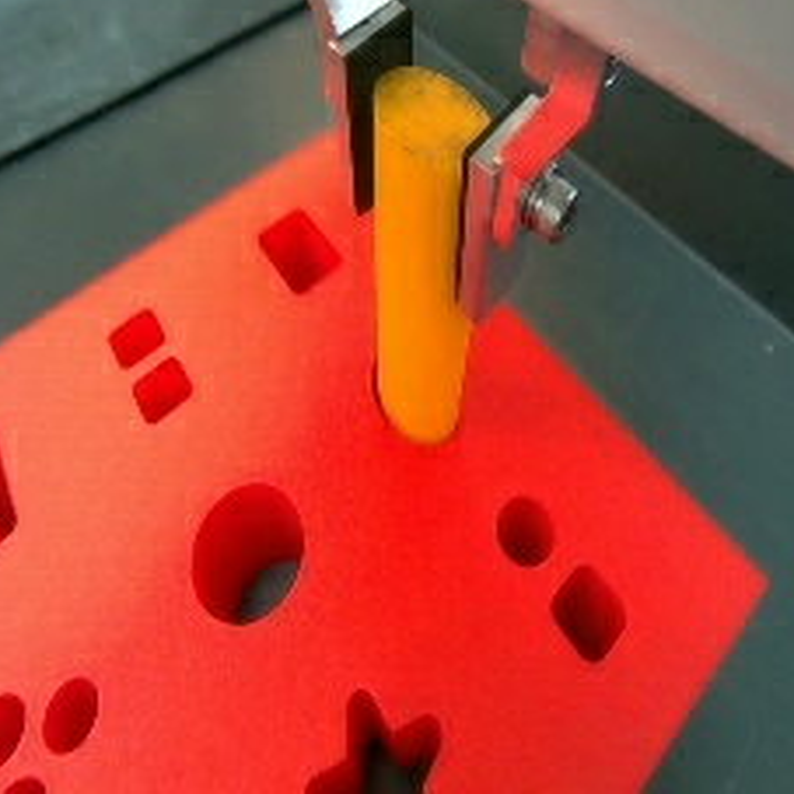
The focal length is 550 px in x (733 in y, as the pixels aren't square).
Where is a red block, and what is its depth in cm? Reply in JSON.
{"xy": [522, 603], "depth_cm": 16.3}
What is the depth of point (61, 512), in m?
0.18
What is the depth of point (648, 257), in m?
0.30
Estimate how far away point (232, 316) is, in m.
0.22
